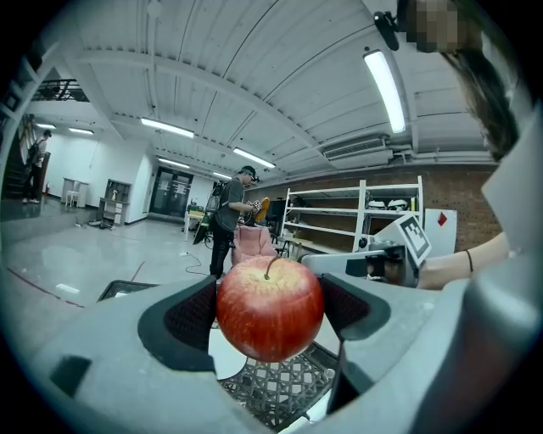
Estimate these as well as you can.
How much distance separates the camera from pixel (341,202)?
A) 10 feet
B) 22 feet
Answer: A)
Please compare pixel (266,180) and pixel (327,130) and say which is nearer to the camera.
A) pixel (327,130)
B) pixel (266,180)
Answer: A)
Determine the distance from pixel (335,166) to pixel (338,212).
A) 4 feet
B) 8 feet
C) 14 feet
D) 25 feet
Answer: A)
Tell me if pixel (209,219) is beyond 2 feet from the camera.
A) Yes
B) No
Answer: A)
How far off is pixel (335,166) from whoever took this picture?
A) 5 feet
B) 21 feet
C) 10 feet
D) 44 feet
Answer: C)
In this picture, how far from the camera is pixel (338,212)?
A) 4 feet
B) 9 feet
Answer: B)
